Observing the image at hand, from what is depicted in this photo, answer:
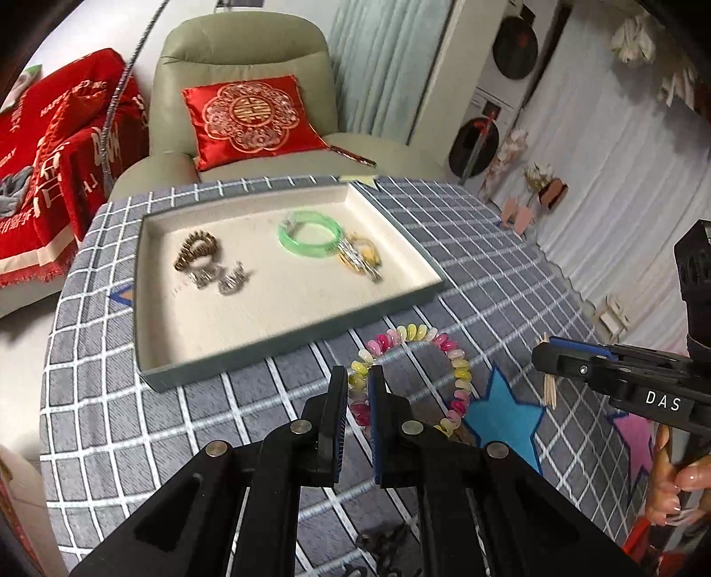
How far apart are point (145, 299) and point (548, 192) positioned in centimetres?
218.5

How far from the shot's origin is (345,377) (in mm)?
111

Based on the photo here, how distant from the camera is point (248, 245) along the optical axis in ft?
0.931

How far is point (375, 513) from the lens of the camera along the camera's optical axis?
149 millimetres

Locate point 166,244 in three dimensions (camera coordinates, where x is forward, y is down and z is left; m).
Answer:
(0.257, -0.068, 0.223)

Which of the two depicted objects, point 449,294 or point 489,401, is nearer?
point 489,401

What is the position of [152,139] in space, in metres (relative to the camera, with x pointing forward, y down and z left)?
(0.638, -0.591, 0.741)

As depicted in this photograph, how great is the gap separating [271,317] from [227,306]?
0.043m

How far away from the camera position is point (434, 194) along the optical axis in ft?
1.657

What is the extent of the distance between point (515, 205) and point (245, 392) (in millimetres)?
2180

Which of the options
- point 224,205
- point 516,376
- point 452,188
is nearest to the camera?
point 516,376

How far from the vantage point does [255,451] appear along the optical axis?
70 mm

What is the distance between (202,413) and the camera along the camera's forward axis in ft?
0.546

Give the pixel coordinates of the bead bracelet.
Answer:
(415, 377)

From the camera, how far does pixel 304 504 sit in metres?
0.145

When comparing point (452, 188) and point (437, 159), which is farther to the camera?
point (437, 159)

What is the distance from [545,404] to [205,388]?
0.333 meters

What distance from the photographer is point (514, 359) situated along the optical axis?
272 millimetres
